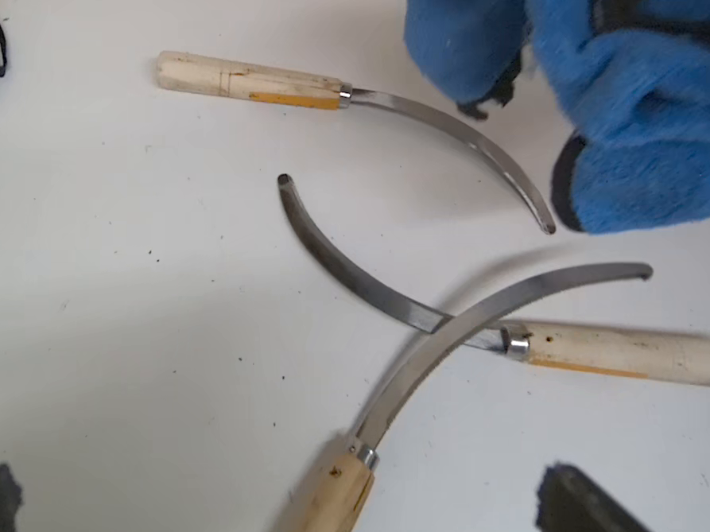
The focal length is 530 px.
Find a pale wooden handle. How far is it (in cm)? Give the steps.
Location: (192, 75)
Endpoints: (156, 68), (340, 95)
Size in pixels = √((340 − 156)² + (95 − 68)²) = 186 px
True size ≈ 12.8 cm
Distance from the camera = focal length × true size / size in pixels = 530 × 12.8 / 186 = 36.5 cm
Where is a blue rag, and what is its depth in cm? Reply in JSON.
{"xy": [690, 141], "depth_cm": 19.2}
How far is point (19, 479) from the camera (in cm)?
24.6
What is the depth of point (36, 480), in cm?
24.6
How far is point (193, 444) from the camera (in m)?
0.260
